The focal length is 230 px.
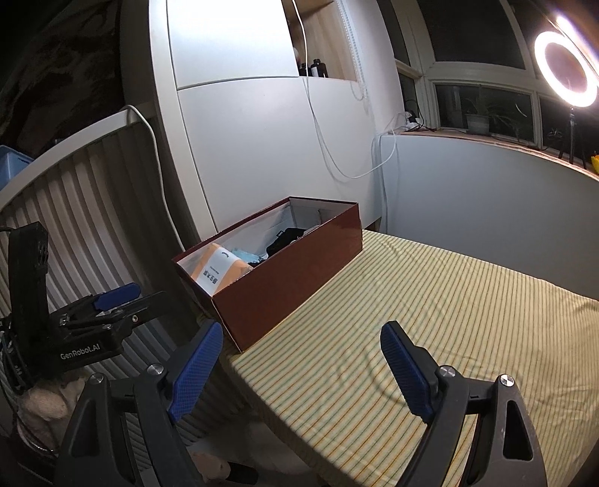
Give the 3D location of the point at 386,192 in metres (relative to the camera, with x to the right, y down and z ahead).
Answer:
(0.319, -0.255, 0.802)

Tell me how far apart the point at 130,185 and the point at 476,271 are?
28.07 inches

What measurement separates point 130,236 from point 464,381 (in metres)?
0.586

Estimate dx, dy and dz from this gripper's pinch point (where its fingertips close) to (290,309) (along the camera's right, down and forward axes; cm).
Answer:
(-1.8, 3.9, 22.1)

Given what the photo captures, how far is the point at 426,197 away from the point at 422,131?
0.330 m

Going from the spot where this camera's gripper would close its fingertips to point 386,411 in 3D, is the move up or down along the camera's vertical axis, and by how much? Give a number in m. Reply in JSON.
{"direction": "down", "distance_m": 0.119}

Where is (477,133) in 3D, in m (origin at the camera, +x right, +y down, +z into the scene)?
(0.923, -0.666, 0.806)

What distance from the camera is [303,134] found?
1.675ft

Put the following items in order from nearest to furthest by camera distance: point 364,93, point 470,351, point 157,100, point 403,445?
point 403,445, point 470,351, point 157,100, point 364,93

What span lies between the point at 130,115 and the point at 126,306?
1.233 ft

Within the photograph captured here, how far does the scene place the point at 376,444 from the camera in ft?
0.534

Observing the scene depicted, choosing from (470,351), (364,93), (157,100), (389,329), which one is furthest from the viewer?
(364,93)

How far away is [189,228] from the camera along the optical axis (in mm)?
409

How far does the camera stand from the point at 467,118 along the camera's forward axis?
816 mm

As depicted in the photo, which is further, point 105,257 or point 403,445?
point 105,257

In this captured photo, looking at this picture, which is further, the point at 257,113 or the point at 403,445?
the point at 257,113

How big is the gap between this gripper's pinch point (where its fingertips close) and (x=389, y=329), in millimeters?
49

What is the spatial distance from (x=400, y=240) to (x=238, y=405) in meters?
0.884

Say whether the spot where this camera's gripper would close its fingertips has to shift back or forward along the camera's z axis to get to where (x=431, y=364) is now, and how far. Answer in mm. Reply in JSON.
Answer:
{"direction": "back", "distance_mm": 55}

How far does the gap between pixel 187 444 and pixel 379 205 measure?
1.294 meters

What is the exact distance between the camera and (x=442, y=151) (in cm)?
56.1

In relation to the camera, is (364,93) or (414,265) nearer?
(414,265)

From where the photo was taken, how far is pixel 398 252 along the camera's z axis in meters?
0.425

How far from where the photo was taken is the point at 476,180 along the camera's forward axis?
52.2 centimetres

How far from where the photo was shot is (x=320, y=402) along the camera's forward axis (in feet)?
0.718

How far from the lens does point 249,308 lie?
0.953 feet

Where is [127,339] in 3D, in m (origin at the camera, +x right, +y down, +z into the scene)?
(-0.464, 0.210, 0.463)
